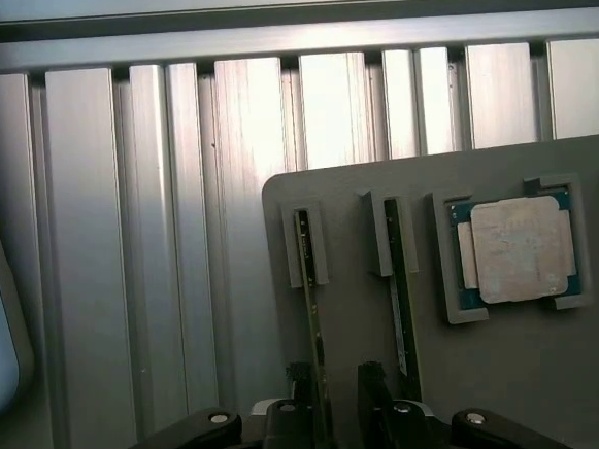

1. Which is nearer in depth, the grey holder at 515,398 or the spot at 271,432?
The spot at 271,432
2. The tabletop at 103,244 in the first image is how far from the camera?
Roughly 19.2 cm
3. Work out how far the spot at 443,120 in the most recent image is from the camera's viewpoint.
Roughly 19.3 cm
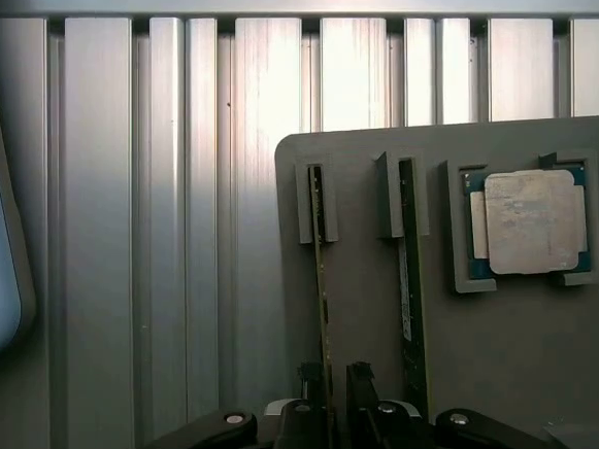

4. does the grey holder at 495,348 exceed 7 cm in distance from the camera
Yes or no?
Yes
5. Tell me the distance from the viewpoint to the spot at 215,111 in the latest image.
Roughly 19.5 cm
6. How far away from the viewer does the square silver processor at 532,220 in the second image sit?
Roughly 16.7 cm
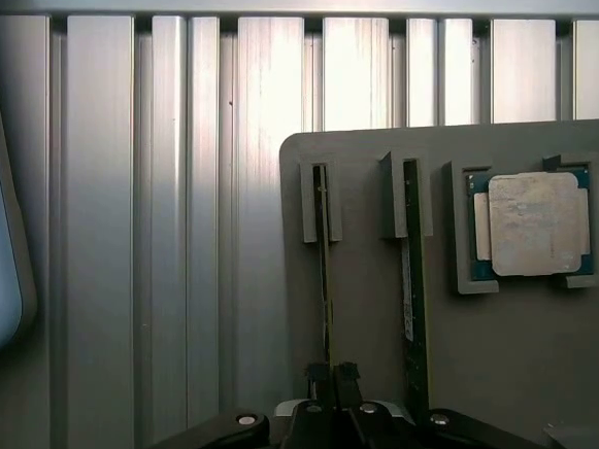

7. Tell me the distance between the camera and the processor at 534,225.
Roughly 16.7 cm
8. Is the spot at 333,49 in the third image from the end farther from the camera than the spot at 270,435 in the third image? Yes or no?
Yes
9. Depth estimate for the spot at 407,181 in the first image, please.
Roughly 18.4 cm
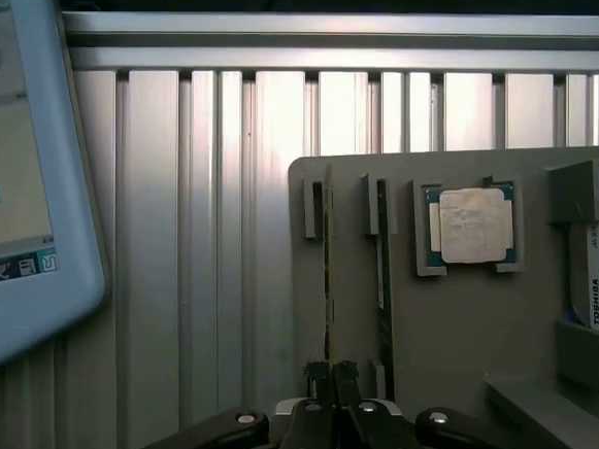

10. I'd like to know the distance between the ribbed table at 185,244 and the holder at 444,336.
Roughly 16.9 cm
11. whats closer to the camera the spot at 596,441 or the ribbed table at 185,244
The spot at 596,441
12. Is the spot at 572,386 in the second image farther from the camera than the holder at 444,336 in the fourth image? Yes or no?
No
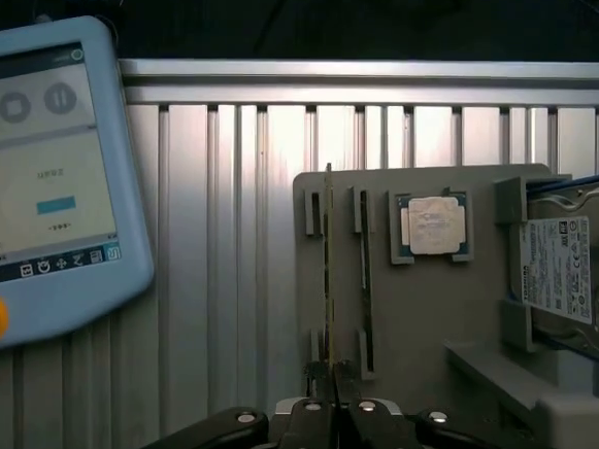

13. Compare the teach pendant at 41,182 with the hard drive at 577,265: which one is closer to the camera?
The hard drive
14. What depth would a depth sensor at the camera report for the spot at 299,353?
Roughly 32.3 cm
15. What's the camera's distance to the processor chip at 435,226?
Roughly 30.6 cm
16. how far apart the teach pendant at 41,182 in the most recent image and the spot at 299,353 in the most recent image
Roughly 23.4 cm
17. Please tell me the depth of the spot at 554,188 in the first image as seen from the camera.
Roughly 17.4 cm
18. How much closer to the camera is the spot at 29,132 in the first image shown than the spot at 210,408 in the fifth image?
12.8 cm
